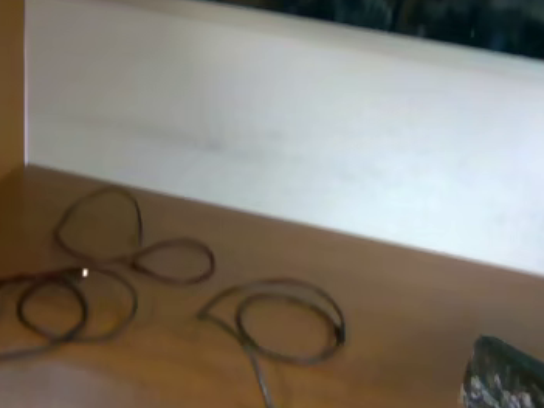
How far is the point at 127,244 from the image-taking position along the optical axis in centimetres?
83.0

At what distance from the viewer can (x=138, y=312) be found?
0.682m

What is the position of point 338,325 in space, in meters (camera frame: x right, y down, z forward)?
(0.096, 0.176, 0.754)

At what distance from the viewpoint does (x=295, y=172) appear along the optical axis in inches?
39.19

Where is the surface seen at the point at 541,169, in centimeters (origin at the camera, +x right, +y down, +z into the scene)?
(49.2, -6.3, 95.3)

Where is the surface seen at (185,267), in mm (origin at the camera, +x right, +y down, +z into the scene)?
(-140, 101, 804)

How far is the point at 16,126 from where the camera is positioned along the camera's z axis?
0.970 m

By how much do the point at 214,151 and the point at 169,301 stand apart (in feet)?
1.208

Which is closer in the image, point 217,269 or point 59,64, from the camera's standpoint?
point 217,269

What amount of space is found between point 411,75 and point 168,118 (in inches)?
18.19

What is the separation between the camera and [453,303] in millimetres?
870

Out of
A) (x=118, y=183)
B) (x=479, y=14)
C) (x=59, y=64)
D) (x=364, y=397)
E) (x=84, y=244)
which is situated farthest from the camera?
(x=118, y=183)

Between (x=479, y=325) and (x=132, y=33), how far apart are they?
0.785 meters

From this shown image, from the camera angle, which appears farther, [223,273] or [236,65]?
[236,65]

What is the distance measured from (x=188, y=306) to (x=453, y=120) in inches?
22.78

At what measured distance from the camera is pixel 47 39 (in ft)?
3.060

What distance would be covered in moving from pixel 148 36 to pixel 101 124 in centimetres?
20.4

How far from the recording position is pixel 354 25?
908 mm

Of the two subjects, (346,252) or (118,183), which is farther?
(118,183)

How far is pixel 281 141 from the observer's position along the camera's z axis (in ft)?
3.195

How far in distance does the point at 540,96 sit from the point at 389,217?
0.339 m

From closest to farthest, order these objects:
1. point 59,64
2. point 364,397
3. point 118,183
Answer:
point 364,397 → point 59,64 → point 118,183

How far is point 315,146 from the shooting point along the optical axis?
0.971 m
